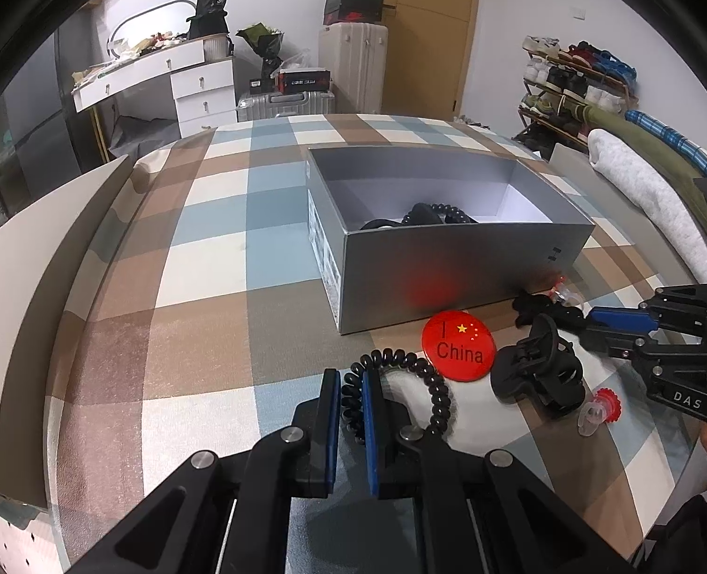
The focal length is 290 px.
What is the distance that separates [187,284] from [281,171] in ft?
0.563

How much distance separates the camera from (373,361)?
5.41 inches

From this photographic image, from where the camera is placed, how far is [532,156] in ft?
1.534

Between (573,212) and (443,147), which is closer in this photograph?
(573,212)

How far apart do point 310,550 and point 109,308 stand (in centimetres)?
19.4

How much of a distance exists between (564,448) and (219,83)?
5.776 ft

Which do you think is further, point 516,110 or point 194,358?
point 516,110

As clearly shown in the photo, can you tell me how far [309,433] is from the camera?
78 millimetres

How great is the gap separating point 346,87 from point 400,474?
172.4cm

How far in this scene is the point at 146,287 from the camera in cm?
16.5

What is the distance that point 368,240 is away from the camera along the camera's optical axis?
109 millimetres

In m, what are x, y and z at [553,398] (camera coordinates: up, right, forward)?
(-0.049, 0.094, 0.103)

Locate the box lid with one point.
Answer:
(32, 287)

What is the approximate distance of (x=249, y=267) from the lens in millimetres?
183

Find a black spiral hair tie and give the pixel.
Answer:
(432,386)

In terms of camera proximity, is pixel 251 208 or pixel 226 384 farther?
pixel 251 208

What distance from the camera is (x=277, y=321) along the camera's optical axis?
15.5 centimetres

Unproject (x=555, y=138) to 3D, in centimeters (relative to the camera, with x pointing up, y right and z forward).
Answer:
(88.0, 115.4, 119.4)

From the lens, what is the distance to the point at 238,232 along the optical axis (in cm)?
20.9
